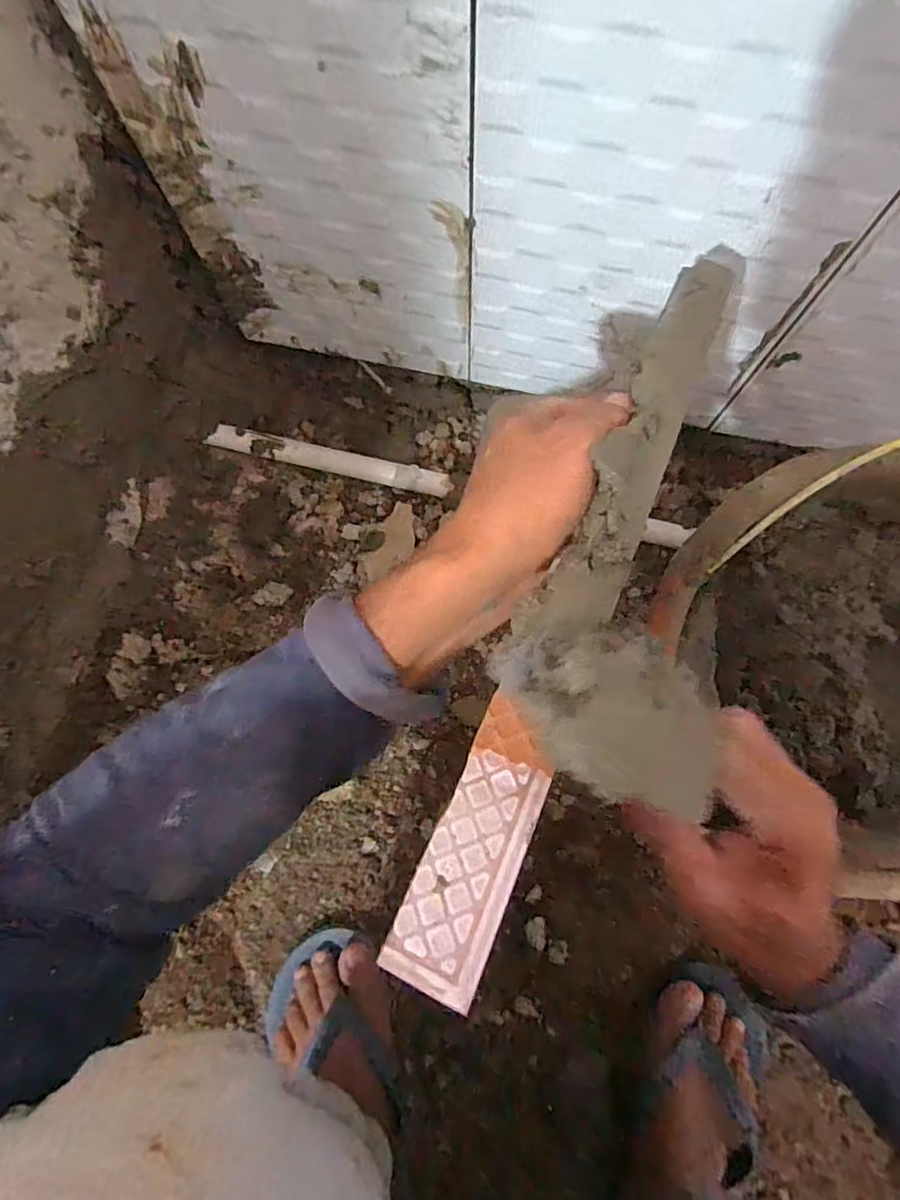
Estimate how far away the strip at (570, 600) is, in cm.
24.2
